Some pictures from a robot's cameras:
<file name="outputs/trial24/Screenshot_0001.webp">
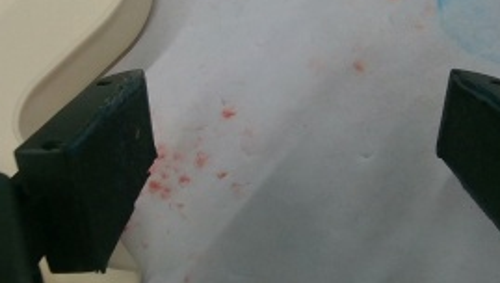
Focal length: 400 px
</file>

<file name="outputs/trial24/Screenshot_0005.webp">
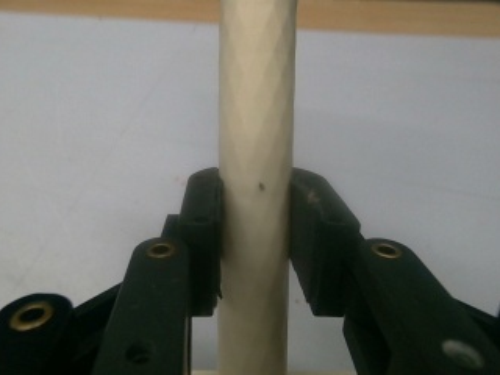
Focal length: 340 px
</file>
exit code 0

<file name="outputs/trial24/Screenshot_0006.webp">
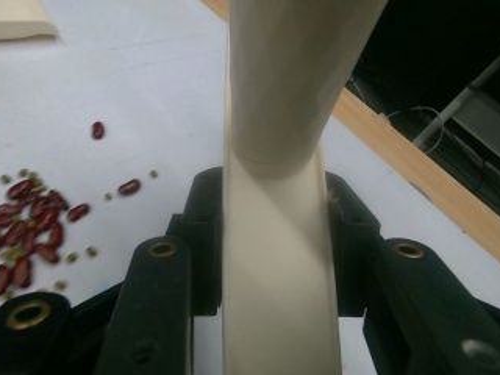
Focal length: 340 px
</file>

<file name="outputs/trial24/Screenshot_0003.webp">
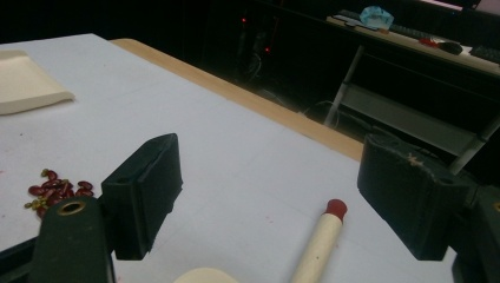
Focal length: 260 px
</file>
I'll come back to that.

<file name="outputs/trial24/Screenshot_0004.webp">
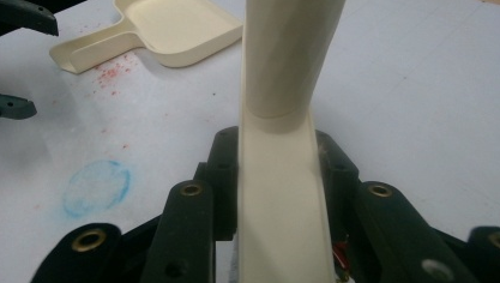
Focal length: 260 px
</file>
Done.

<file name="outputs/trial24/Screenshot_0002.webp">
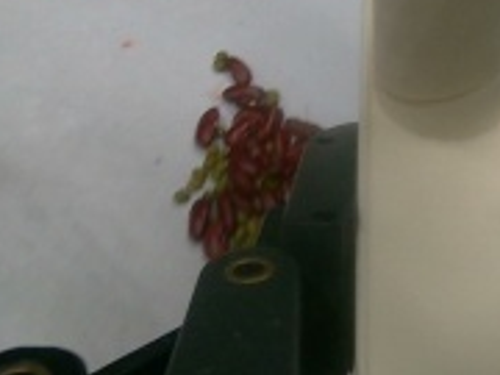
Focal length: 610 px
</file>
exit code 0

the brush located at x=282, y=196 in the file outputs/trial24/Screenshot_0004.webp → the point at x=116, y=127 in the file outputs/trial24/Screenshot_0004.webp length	184mm
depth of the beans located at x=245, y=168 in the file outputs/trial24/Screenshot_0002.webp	222mm
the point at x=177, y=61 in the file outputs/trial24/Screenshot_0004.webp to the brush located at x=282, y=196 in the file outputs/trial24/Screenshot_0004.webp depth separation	162mm
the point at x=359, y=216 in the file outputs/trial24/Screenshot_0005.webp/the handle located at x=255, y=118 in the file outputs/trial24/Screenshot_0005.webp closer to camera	the handle located at x=255, y=118 in the file outputs/trial24/Screenshot_0005.webp
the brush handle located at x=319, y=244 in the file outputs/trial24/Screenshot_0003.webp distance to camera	241mm
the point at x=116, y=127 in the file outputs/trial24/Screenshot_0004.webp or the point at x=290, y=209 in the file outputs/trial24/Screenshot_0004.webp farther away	the point at x=116, y=127 in the file outputs/trial24/Screenshot_0004.webp
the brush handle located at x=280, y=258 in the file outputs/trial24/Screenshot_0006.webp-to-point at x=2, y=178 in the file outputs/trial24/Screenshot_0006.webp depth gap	112mm
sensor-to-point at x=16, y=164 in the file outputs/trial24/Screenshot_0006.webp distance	203mm
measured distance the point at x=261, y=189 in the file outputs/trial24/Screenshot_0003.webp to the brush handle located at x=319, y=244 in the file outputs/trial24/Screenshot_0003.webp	91mm
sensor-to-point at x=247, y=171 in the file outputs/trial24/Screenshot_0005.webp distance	89mm
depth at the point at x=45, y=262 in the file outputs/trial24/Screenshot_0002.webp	206mm
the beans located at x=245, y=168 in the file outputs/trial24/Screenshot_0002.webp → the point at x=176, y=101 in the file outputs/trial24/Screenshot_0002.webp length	42mm
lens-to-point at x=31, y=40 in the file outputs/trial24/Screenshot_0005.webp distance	349mm
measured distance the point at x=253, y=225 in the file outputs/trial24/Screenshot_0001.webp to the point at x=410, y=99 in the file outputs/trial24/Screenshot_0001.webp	61mm
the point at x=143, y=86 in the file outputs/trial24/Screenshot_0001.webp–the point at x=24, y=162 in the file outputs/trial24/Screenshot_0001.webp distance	38mm
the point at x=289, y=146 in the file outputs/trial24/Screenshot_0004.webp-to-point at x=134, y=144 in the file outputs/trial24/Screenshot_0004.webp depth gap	112mm
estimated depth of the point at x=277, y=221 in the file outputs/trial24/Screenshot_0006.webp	88mm
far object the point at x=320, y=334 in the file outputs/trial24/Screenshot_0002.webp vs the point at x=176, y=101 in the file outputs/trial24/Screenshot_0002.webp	the point at x=176, y=101 in the file outputs/trial24/Screenshot_0002.webp
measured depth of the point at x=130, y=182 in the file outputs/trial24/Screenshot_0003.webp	66mm
